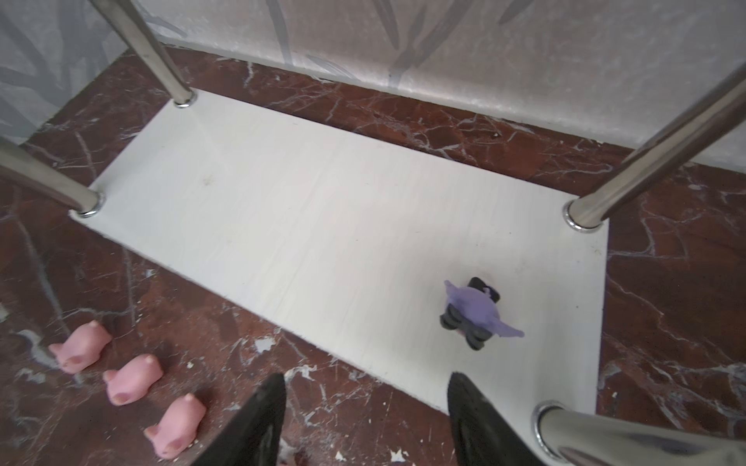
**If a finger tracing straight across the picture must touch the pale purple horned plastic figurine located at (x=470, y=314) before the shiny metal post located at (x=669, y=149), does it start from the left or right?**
Left.

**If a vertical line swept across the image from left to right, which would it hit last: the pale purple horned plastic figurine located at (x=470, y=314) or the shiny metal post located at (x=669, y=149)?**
The shiny metal post.

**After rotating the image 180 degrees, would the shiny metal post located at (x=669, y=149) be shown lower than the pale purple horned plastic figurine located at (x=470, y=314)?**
Yes.

